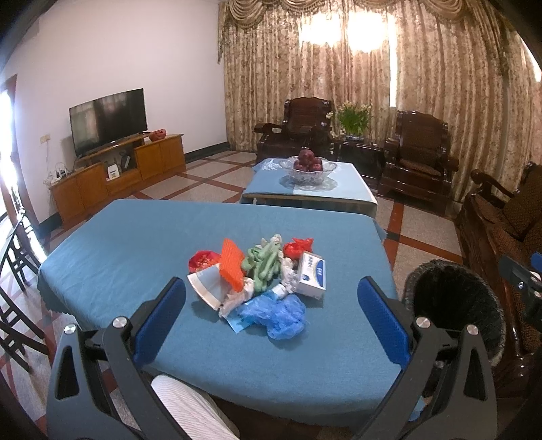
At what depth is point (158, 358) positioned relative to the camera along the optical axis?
0.280 m

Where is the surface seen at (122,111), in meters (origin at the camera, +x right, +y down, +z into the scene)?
(-1.998, -1.484, 1.944)

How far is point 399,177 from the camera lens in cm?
178.6

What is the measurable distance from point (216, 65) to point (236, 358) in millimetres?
4429

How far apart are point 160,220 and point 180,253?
0.246 m

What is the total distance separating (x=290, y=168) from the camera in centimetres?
90.3

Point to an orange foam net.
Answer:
[231, 262]

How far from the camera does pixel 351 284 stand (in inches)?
17.18

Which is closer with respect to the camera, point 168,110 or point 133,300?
point 133,300

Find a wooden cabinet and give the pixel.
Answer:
[123, 181]

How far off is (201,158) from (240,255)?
3.602m

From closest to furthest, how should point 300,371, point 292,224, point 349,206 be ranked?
point 300,371 < point 292,224 < point 349,206

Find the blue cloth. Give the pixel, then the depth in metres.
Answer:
(136, 244), 0.581 metres

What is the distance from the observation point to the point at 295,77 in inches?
103.16

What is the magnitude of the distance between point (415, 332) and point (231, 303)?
36.0 centimetres

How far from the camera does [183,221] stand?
0.697 m

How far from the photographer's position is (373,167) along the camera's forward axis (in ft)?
6.976

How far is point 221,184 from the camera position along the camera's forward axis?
7.820ft

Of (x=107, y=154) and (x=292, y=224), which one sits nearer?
(x=292, y=224)

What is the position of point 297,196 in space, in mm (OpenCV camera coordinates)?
(102, -107, 845)
